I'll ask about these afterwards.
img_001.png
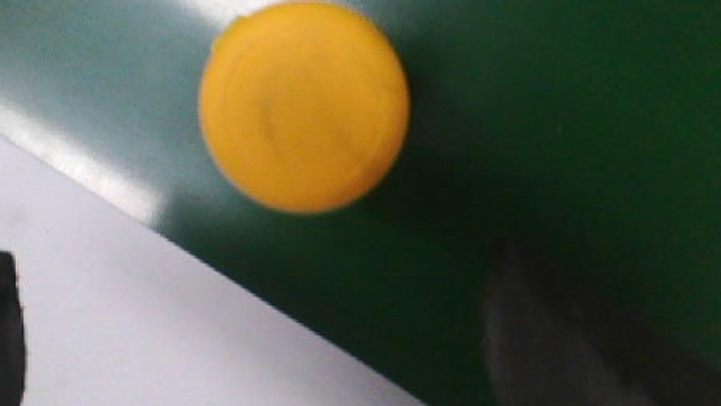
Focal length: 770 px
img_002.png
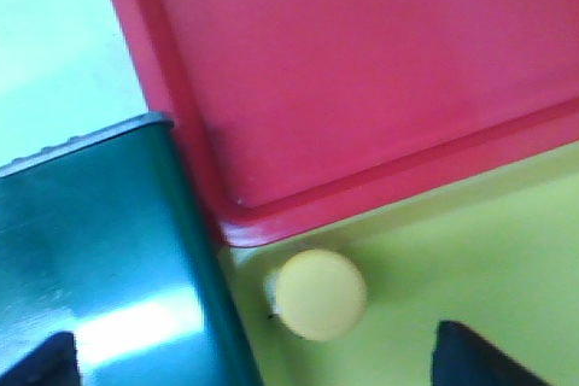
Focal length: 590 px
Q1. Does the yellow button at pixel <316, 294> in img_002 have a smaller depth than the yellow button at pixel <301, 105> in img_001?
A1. no

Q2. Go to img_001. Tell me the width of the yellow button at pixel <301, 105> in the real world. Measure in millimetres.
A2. 44 mm

